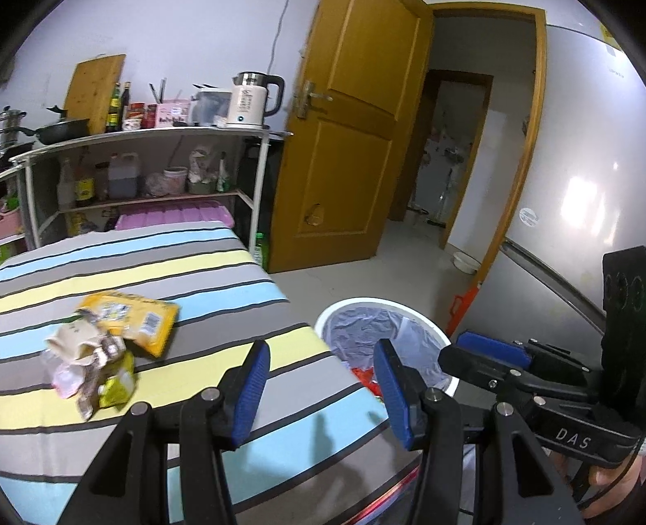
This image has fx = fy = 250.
Please tell me the depth of the kettle as seen from the camera.
Answer:
769 millimetres.
How far is the wooden door near (349, 133) from where the picture was taken?
Answer:
1159 millimetres.
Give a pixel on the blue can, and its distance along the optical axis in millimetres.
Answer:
Blue can not found.
Give the 3D distance separating the point at (188, 380) and the point at (346, 349).
Answer:
351 millimetres.
Please report the distance between the lens and the point at (455, 470).
Answer:
40 millimetres.
